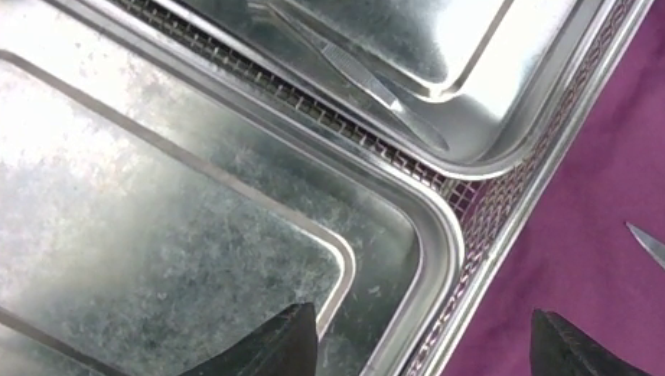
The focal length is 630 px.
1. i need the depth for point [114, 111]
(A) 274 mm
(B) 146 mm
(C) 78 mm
(A)
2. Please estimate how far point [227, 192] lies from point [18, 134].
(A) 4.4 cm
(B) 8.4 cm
(B)
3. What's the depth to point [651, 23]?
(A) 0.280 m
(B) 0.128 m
(A)
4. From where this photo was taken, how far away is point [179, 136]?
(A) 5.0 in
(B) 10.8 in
(B)
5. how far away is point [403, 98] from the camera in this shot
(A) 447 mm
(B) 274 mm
(B)
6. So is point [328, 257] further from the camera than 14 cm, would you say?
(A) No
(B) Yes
(B)
